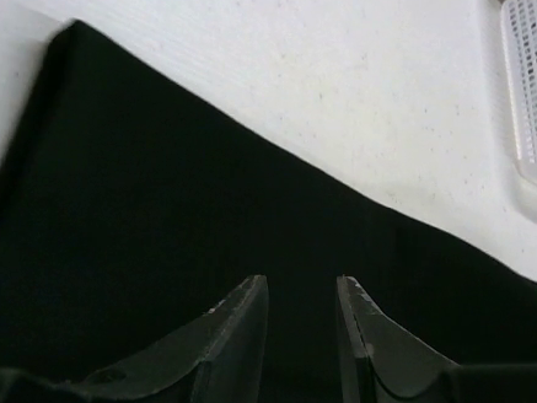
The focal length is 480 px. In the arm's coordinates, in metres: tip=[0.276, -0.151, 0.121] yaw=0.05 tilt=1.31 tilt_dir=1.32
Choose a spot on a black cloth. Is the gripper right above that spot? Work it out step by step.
Black cloth: at (135, 203)
Where the gripper would land: (137, 316)
Gap right in the picture ≈ -0.007 m
Gap up in the picture ≈ 0.051 m
Picture right, in the arm's axes = (cos(yaw), sin(yaw)) = (cos(0.05), sin(0.05)) = (0.999, 0.050)
Picture up, in the arm's axes = (-sin(yaw), cos(yaw)) = (-0.050, 0.999)
Move = gap right · picture right + gap up · picture up = -0.007 · (0.999, 0.050) + 0.051 · (-0.050, 0.999) = (-0.010, 0.051) m
Target = tip + move = (0.276, -0.151) + (-0.010, 0.051) = (0.266, -0.100) m
Distance to move = √((-0.010)² + 0.051²) = 0.052 m
Lined up (within 0.02 m)? 0.052 ≥ 0.02, so no
